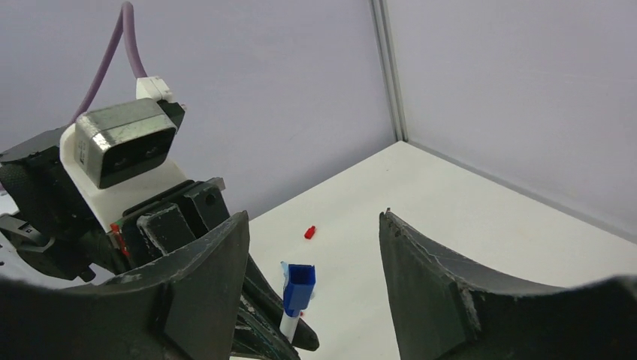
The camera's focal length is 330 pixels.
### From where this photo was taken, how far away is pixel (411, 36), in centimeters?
75.1 cm

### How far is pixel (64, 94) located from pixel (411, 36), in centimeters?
73.0 cm

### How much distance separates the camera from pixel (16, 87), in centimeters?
57.1 cm

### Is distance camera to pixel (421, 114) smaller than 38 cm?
nope

